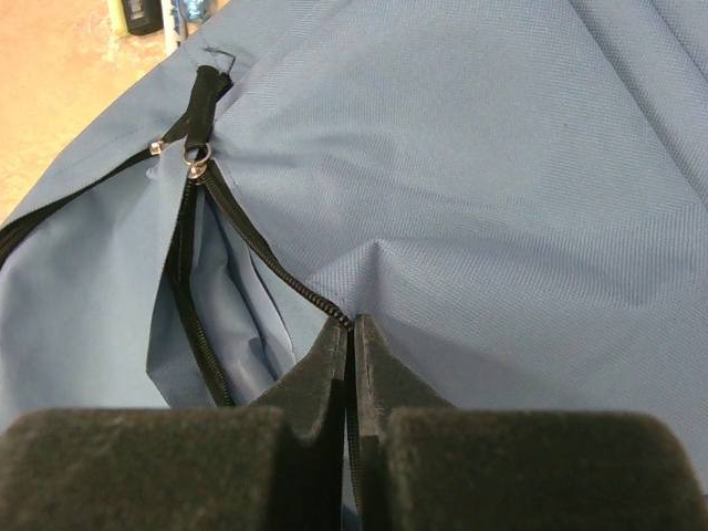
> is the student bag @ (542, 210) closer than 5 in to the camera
no
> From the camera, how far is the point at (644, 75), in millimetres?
Estimated at 223 mm.
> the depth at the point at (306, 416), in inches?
About 2.9 in from the camera.
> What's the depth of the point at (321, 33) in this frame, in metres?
Somewhere near 0.226 m.
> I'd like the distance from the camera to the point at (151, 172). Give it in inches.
Estimated at 9.8 in.
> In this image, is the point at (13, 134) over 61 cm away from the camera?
no
